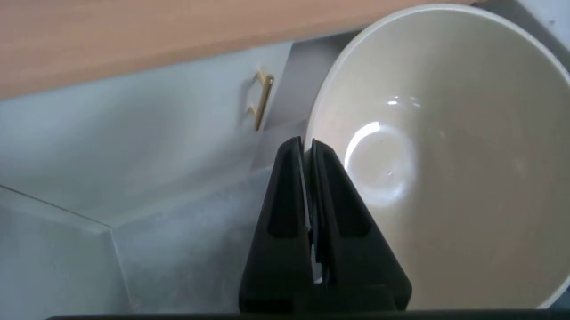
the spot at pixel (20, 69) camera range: 239 millimeters
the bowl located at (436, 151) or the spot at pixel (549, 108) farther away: the bowl located at (436, 151)
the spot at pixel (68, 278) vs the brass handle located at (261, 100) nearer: the brass handle located at (261, 100)
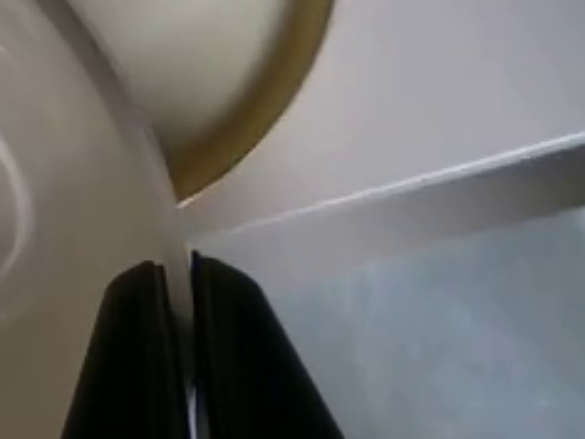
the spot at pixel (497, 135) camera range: 250 millimeters
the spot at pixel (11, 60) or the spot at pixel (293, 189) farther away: the spot at pixel (293, 189)
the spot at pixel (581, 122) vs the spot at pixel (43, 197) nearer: the spot at pixel (43, 197)
